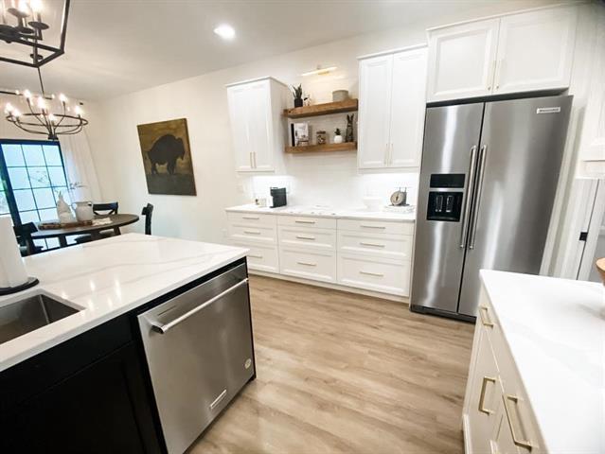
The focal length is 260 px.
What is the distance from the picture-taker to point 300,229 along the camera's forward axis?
3.05 m

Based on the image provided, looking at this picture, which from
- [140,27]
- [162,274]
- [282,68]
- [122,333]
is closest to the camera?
[122,333]

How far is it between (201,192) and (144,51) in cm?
204

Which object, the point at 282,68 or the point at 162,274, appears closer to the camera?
the point at 162,274

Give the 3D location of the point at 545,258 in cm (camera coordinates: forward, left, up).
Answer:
(226, -213, -28)

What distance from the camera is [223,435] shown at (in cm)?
145

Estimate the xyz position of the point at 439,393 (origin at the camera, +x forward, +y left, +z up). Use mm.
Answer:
(1660, -885, -1077)

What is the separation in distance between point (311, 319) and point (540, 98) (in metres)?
2.54

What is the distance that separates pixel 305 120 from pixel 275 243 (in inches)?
64.1

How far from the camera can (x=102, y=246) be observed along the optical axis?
68.6 inches

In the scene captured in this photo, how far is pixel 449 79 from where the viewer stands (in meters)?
2.13

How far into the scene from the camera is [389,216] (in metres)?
2.64

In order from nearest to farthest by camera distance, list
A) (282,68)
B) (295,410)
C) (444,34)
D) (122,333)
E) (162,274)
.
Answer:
(122,333) < (162,274) < (295,410) < (444,34) < (282,68)

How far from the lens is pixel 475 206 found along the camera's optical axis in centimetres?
214

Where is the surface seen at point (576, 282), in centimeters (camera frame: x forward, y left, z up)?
(111, -118, -24)

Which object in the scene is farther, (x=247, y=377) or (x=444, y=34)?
(x=444, y=34)

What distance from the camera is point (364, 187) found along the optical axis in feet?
10.3

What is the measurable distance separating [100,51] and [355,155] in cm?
322

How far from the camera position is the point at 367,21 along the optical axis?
2.55 meters

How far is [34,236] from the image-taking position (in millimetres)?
2873

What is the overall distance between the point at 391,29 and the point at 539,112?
1676 mm

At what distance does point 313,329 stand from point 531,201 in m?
2.06

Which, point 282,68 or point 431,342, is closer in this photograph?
point 431,342
